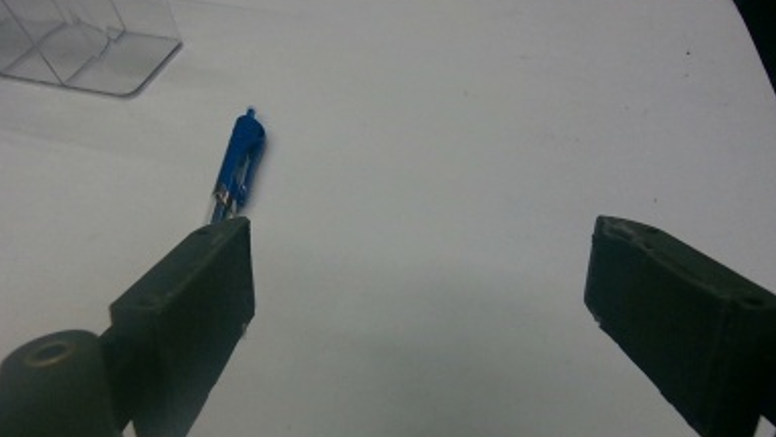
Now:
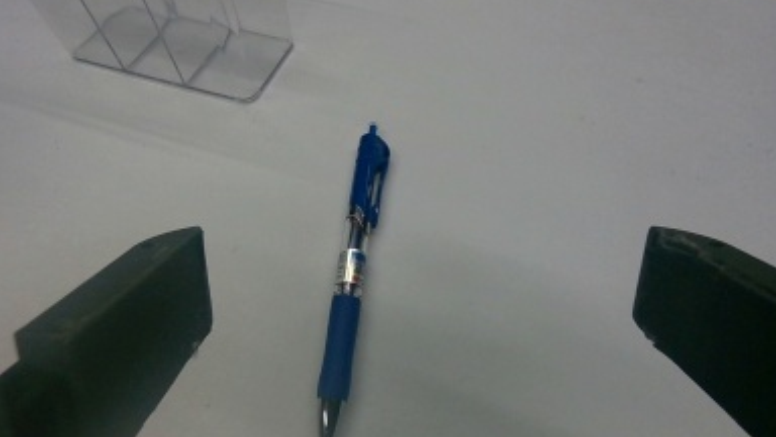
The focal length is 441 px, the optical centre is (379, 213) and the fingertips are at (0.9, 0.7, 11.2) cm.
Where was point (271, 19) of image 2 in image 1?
[160, 21]
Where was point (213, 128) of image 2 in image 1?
[87, 123]
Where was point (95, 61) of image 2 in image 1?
out of view
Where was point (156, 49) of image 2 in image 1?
[34, 54]
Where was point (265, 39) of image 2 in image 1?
[152, 39]
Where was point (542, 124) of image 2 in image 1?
[427, 101]
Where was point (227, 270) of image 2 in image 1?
[82, 258]
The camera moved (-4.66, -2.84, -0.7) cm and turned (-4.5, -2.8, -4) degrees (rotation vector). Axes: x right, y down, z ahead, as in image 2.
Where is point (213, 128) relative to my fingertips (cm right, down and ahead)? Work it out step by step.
Same point in image 1: (87, 123)
Lens distortion: small
With the camera's turn undone = (87, 123) rotated by (4.5, 2.8, 4) degrees = (119, 70)
Parallax in x = 119 - 213 = -94 px
Pixels from centre = 119 - 379 = -260 px
Depth = (focal length × move right - pixels from centre × move ahead) / parallax = (441 × (-4.66) - (-260) × (-0.7)) / (-94) = (-2055.06 - 182) / (-94) = -2237.06 / (-94) = 23.8 cm
Right of the camera = (x - centre x) × depth / focal length = (213 - 379) × 23.8 / 441 = -9.0 cm
Down from the camera = (y - centre y) × depth / focal length = (128 - 213) × 23.8 / 441 = -4.6 cm
Offset = (right, down, depth) - fingertips = (-9.0, -4.6, 23.8) - (0.9, 0.7, 11.2) = (-9.9, -5.3, 12.6) cm
Would closing now pinch that exact spot? no
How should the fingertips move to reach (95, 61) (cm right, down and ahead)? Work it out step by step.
Same point in image 1: out of view, so can't triangulate
Depth by eye ≈ 26.0 cm
Right of the camera ≈ -16.9 cm
Down from the camera ≈ -9.1 cm
Offset = (right, down, depth) - fingertips = (-16.9, -9.1, 26.0) - (0.9, 0.7, 11.2) = (-17.8, -9.8, 14.8) cm
Would closing now pinch that exact spot? no
